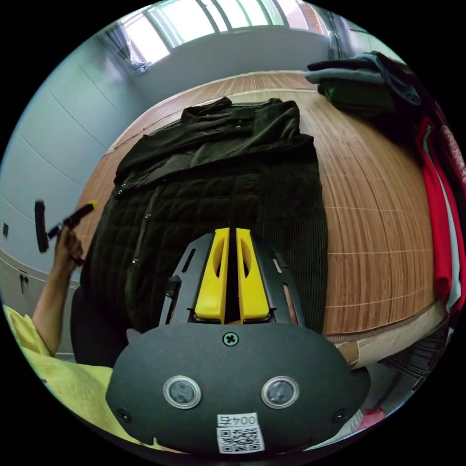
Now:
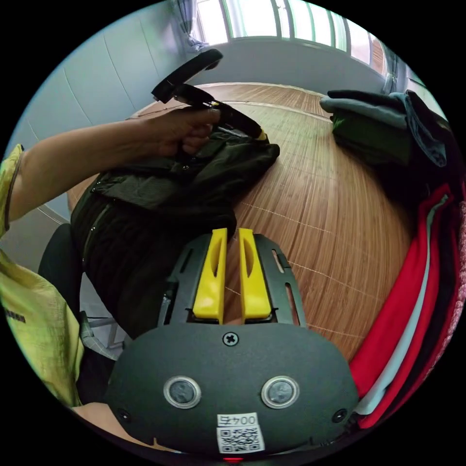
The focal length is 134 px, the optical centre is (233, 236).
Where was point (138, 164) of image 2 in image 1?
[175, 144]
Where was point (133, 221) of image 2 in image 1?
[213, 176]
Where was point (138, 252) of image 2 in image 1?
[245, 192]
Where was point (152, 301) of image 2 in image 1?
[297, 220]
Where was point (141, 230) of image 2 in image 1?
[232, 176]
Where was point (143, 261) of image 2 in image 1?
[258, 194]
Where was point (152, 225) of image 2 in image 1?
[243, 168]
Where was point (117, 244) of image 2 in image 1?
[203, 203]
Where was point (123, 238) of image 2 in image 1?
[209, 193]
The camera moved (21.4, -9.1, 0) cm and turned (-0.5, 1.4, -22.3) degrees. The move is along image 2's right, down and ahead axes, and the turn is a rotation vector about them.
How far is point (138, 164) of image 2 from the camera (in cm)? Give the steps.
In image 1: (175, 144)
Lens distortion: too large to triangulate
Estimated depth ≈ 29.9 cm
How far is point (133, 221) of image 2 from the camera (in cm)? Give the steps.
In image 1: (213, 176)
Lens distortion: too large to triangulate
Estimated depth ≈ 24.0 cm
